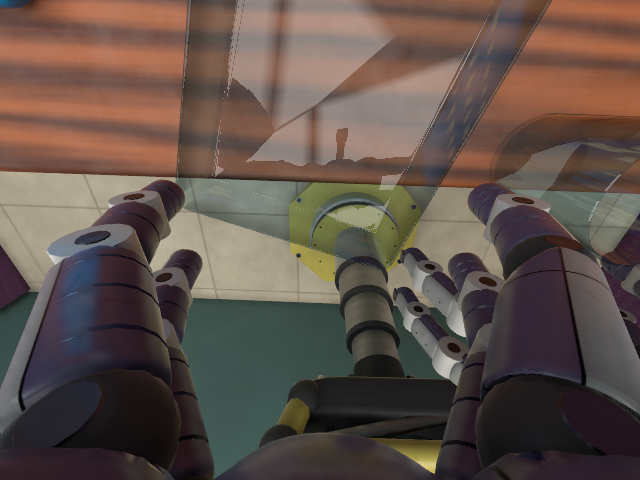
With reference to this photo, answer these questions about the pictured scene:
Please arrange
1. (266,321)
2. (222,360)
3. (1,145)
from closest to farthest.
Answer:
(1,145) → (222,360) → (266,321)

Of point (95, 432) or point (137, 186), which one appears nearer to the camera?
point (95, 432)

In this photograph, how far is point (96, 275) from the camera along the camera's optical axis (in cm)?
7.9

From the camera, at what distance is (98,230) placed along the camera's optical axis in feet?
0.36

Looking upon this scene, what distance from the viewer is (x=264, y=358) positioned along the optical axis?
43.03 inches

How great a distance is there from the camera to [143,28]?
0.757 feet

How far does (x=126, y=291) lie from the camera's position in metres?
0.08

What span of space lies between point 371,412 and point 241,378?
0.82 meters

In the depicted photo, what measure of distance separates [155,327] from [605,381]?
0.11m

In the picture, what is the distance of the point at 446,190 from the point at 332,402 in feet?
3.19

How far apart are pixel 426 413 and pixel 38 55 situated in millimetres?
603

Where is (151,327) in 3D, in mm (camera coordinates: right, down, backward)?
(-48, 25, -72)

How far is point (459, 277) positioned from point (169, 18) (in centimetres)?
33.2

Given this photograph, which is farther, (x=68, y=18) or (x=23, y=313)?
(x=23, y=313)

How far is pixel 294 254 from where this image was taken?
118.8 cm

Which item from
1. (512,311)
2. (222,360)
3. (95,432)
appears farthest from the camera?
(222,360)

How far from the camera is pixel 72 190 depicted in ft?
3.63

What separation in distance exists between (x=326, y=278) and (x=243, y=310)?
1.564 ft

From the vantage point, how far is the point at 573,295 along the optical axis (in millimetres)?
72

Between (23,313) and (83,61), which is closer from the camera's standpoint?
(83,61)

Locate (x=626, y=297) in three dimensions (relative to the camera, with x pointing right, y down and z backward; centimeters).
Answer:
(136.4, 25.6, -112.7)

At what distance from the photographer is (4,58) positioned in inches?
9.64

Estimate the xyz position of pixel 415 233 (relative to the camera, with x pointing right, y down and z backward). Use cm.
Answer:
(42.1, -2.9, -111.7)
